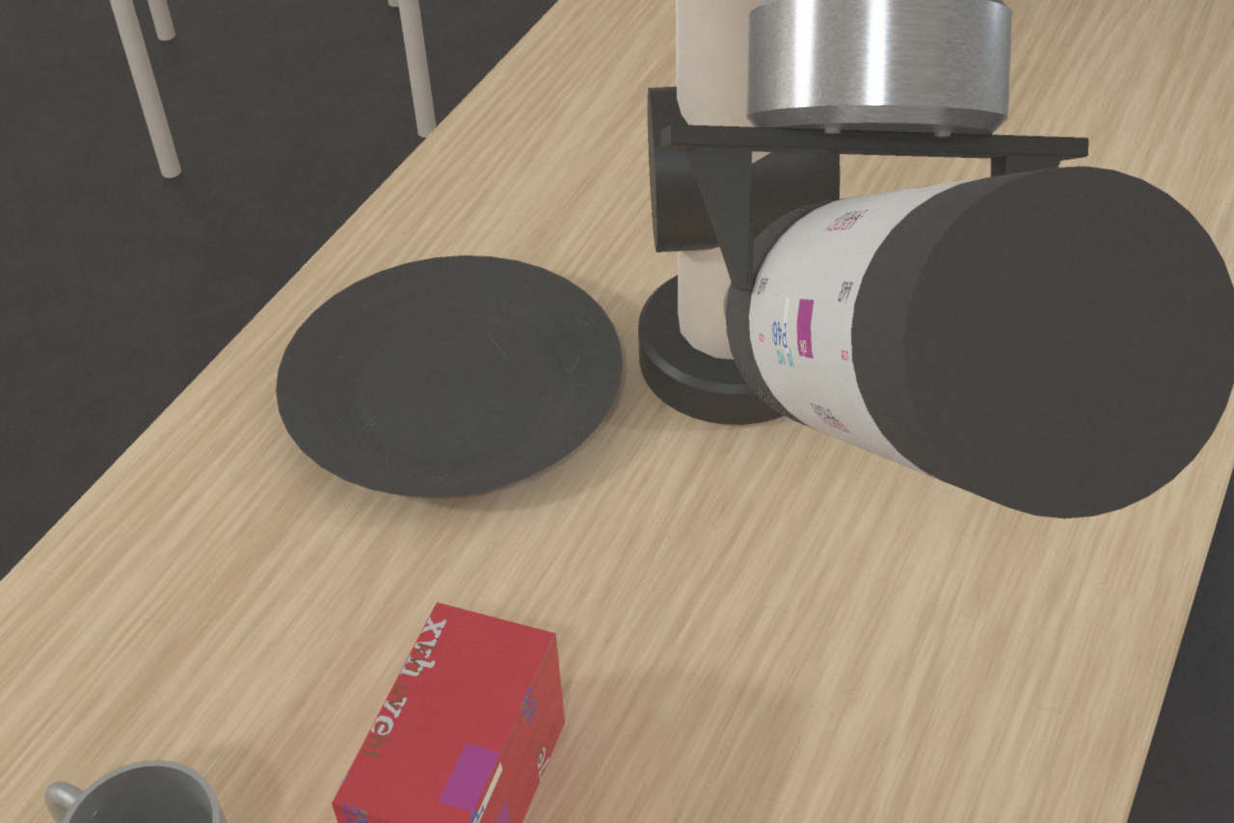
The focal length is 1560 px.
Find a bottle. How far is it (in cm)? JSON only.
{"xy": [999, 333], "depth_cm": 33.2}
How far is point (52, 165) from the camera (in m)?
2.310
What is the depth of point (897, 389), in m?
0.340
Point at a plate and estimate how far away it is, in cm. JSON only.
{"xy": [449, 376], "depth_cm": 99.5}
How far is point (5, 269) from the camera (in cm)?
214.5
